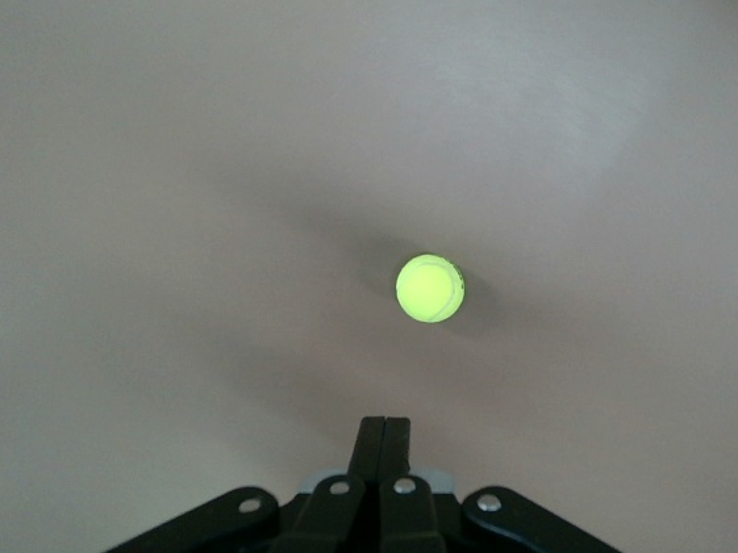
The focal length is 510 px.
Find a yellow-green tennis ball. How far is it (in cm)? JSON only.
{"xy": [430, 281], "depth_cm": 45.2}
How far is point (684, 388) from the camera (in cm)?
52.7
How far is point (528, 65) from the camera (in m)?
0.481
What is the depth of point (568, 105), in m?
0.485
